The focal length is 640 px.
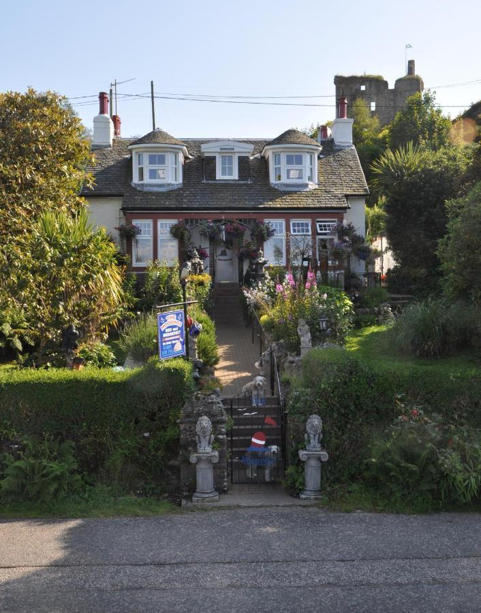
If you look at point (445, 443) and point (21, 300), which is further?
point (21, 300)

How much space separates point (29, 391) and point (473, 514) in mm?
6146

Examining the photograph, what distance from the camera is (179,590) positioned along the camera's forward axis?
6.25m

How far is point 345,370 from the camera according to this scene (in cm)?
908

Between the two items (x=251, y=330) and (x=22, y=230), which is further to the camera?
(x=251, y=330)

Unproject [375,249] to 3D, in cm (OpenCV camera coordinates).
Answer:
(495, -208, 2339)

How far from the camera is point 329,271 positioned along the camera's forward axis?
21.7 meters

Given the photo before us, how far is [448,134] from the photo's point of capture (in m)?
34.5

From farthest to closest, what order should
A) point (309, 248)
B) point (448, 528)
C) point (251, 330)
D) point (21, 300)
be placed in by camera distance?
point (309, 248) > point (251, 330) > point (21, 300) > point (448, 528)

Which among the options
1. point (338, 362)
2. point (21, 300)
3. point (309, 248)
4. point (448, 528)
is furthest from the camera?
point (309, 248)

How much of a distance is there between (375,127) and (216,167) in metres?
20.3

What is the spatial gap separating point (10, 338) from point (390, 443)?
956 centimetres

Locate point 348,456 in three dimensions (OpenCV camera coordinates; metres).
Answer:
(1.50, 2.09, 8.90)

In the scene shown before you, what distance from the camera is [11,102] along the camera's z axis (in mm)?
14258

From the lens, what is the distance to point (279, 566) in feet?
22.0

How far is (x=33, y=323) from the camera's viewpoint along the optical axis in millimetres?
11875

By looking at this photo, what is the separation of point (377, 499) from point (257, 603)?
294 cm

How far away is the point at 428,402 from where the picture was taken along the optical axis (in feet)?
29.6

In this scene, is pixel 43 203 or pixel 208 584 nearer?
pixel 208 584

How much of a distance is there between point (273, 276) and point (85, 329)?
9760mm

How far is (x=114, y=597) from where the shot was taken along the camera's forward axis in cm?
612

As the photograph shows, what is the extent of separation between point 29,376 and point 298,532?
4.31 metres

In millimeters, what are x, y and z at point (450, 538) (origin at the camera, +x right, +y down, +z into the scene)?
(2413, 2663, 7340)
